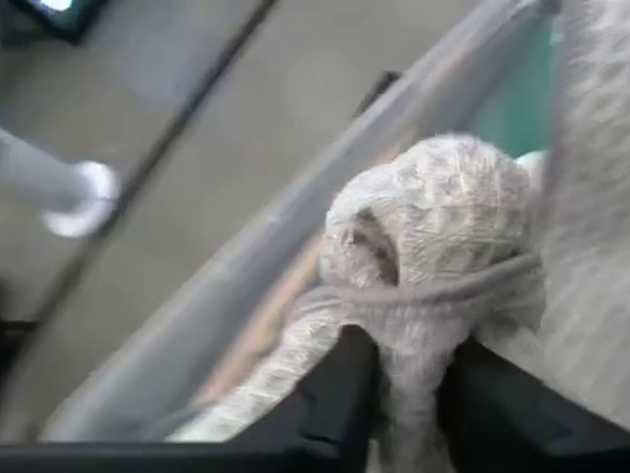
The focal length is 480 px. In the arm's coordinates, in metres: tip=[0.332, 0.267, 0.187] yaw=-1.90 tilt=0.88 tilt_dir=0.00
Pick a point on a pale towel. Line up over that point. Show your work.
Pale towel: pixel (419, 344)
Spot straight below the gripper: (401, 350)
Gap right in the picture ≈ 0.009 m
Gap up in the picture ≈ -0.005 m
Picture right, in the arm's axes = (cos(yaw), sin(yaw)) = (cos(-1.90), sin(-1.90)) = (-0.323, -0.946)
Picture up, in the arm's axes = (-sin(yaw), cos(yaw)) = (0.946, -0.323)
Move = gap right × picture right + gap up × picture up = 0.009 × (-0.323, -0.946) + (-0.005) × (0.946, -0.323) = (-0.008, -0.007) m
New position = tip + move = (0.332, 0.267) + (-0.008, -0.007) = (0.324, 0.260) m
Distance to move = √((-0.008)² + (-0.007)²) = 0.011 m
Lined up before moving (within 0.02 m)? 0.011 < 0.02, so yes
